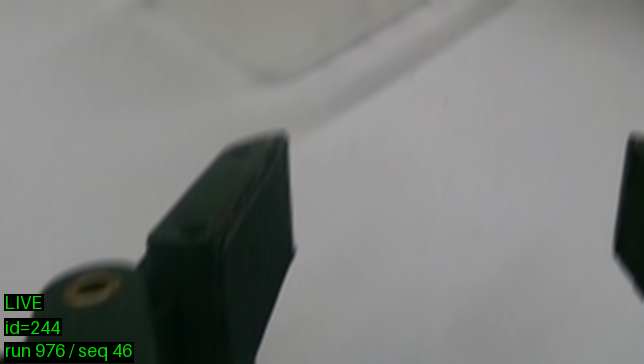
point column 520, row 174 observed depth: 8.5 inches
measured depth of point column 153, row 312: 2.7 inches
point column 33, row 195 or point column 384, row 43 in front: Point column 33, row 195
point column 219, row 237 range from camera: 2.8 inches
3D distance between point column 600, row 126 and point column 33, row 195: 8.8 inches
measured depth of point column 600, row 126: 9.2 inches
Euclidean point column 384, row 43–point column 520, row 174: 3.9 inches
